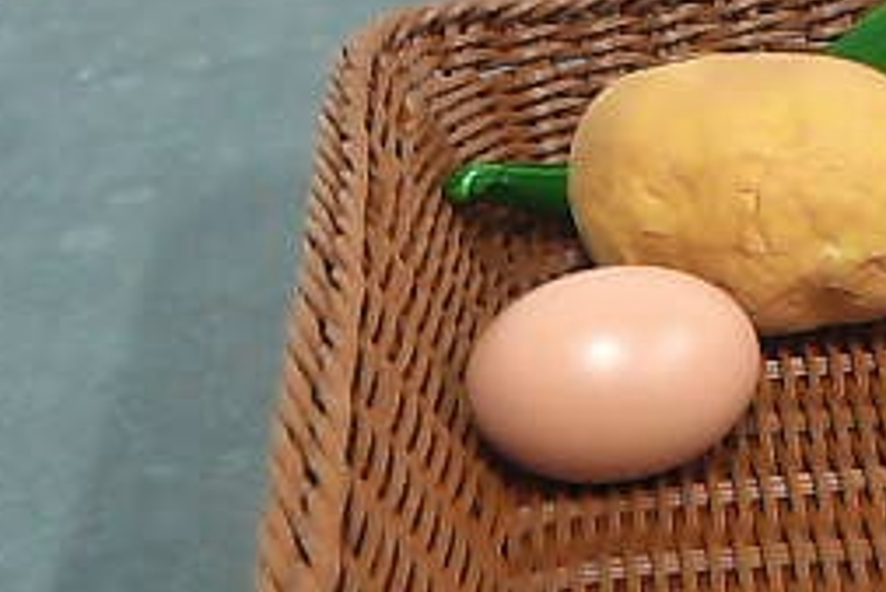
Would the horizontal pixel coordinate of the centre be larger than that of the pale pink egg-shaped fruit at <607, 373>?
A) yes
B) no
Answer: B) no
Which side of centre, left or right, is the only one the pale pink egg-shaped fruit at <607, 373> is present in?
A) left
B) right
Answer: B) right
